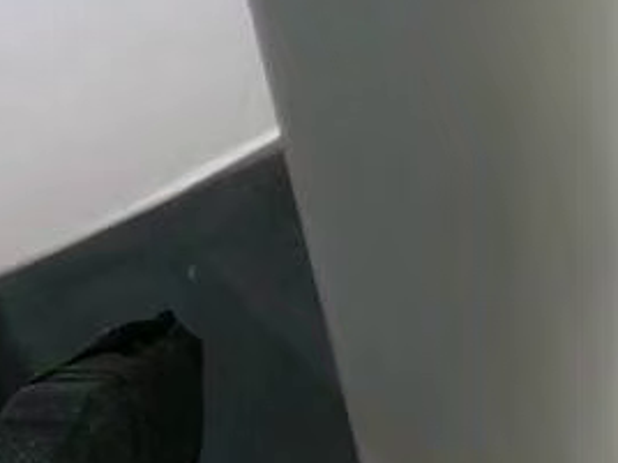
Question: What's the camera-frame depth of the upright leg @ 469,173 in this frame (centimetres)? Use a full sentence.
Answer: The distance between the lens and the upright leg @ 469,173 is 8.2 centimetres.

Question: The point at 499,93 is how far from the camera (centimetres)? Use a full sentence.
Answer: Relative to the camera, the point at 499,93 sits at a depth of 7.7 centimetres.

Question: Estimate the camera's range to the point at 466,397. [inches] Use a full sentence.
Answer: From where the picture was taken, the point at 466,397 is about 3.8 inches away.

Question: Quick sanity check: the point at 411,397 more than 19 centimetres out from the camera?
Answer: no

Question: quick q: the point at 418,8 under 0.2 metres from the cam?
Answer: yes

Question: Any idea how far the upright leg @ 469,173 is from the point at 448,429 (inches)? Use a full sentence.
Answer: The distance from the upright leg @ 469,173 to the point at 448,429 is 1.3 inches.

